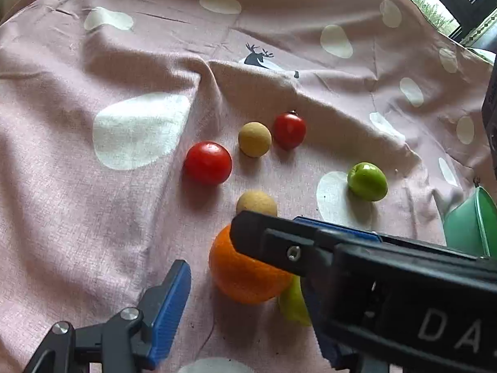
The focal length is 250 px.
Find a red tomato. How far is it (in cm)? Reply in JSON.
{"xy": [209, 163], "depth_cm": 15.1}
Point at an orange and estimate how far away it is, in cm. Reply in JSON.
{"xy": [249, 281], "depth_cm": 11.2}
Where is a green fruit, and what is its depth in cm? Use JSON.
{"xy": [367, 180], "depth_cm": 20.2}
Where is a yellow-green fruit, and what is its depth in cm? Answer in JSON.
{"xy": [290, 301], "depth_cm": 13.0}
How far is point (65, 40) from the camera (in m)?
0.162
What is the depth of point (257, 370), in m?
0.124
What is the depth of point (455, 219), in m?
0.232
